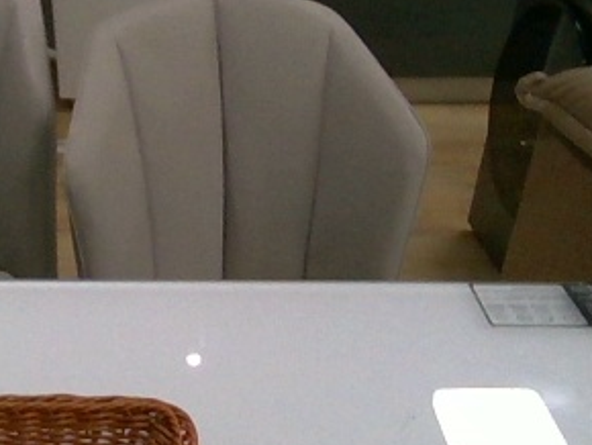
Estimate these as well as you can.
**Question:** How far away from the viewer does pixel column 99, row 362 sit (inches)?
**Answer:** 26.3 inches.

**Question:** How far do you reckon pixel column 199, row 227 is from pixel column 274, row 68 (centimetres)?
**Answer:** 22.4 centimetres.

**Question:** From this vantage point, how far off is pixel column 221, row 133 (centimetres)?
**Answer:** 106.6 centimetres.

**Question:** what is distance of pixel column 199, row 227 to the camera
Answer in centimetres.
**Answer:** 108.9 centimetres.

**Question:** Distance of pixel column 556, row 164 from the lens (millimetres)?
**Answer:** 1690 millimetres.

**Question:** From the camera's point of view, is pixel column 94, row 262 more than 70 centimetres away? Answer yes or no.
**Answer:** Yes.

